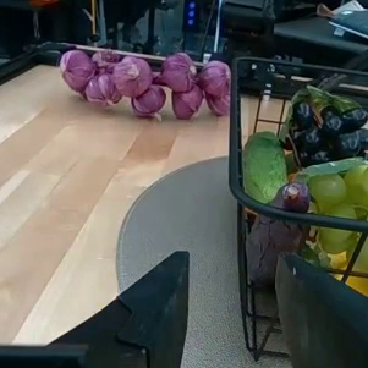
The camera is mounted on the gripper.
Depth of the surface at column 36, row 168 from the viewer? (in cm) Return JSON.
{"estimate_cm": 44.2}
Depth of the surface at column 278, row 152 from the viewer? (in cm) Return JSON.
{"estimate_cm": 34.5}
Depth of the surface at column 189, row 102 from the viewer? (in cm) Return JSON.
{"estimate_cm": 53.5}
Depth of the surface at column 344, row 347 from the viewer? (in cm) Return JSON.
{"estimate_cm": 6.4}
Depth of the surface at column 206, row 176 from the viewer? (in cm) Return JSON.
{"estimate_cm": 45.1}
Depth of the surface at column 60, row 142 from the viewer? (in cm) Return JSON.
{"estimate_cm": 49.6}
